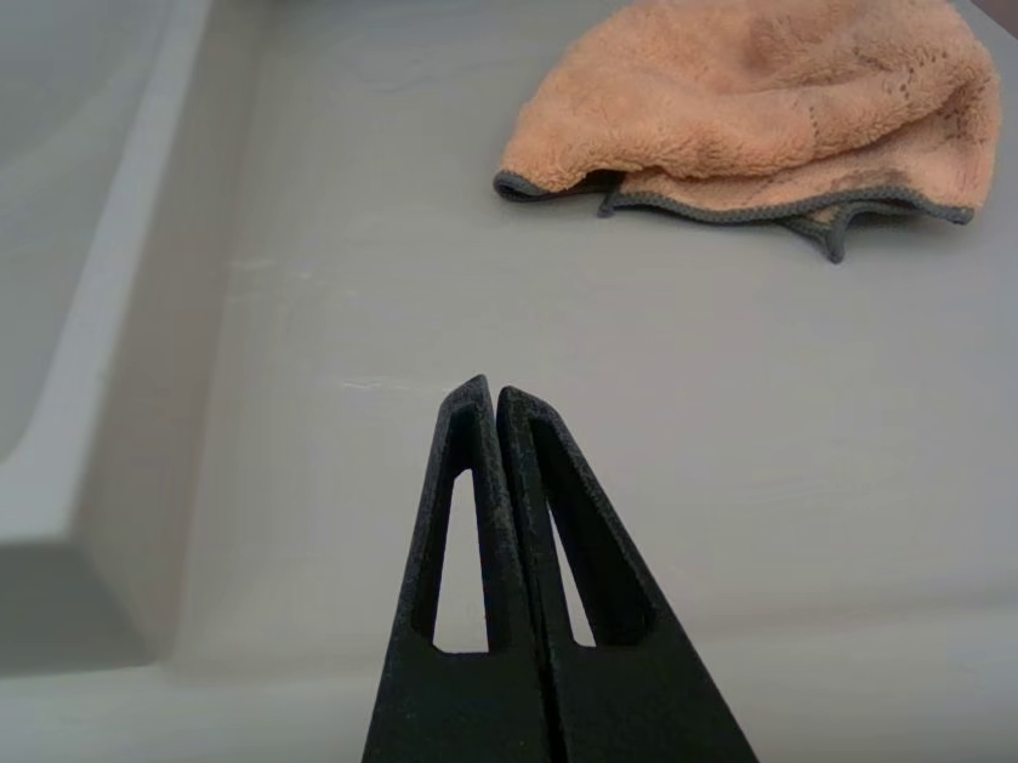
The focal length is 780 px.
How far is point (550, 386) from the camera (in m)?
0.24
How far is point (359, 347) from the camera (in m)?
0.25
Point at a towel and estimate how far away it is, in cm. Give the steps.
Location: (800, 113)
Edges: (515, 131), (997, 131)
Apparent size = 997 - 515 = 482 px
Real size ≈ 16.7 cm
Depth = focal length × real size / apparent size = 780 × 16.7 / 482 = 27.0 cm
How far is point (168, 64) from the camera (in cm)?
27.9
